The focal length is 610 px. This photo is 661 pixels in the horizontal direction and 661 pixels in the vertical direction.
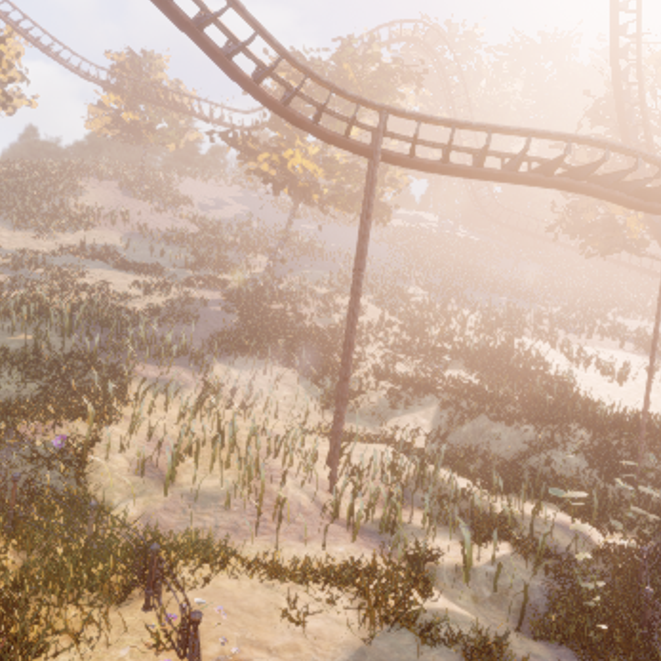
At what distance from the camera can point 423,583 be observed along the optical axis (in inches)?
464

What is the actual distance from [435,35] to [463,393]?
2428 inches

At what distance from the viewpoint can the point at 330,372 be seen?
85.6 feet

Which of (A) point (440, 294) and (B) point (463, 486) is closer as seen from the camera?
(B) point (463, 486)

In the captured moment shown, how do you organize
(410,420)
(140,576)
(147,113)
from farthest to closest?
1. (147,113)
2. (410,420)
3. (140,576)

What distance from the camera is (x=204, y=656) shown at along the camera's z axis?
925 cm

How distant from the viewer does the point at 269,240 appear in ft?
167

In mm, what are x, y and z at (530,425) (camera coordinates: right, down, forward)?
(7249, 3328, 22003)

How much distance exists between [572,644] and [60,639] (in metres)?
8.05

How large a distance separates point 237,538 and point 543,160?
12303 millimetres

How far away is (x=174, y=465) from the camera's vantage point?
576 inches

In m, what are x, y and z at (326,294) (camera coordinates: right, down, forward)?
(-0.18, -2.56, 39.92)

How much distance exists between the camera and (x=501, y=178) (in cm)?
1518

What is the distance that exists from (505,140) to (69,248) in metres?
50.6

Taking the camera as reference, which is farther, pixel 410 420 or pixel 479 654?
pixel 410 420

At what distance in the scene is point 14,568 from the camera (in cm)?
1158

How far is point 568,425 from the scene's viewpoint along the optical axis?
22268 millimetres

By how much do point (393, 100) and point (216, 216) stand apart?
83.9ft

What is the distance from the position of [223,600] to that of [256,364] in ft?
49.8

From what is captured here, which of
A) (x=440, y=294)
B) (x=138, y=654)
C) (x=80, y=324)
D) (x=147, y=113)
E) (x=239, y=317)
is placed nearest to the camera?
(x=138, y=654)

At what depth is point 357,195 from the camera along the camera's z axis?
113ft

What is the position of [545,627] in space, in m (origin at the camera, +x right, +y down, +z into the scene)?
(3.69, 4.99, 10.69)

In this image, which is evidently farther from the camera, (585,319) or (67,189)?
(67,189)
